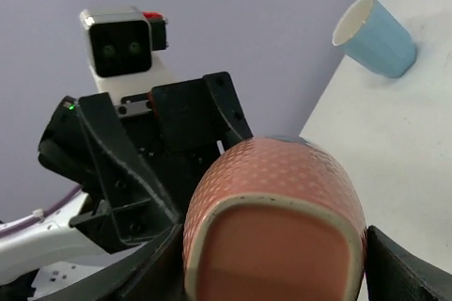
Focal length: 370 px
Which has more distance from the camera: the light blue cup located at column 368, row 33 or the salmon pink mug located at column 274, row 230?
the light blue cup
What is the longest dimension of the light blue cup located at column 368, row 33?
12.6 centimeters
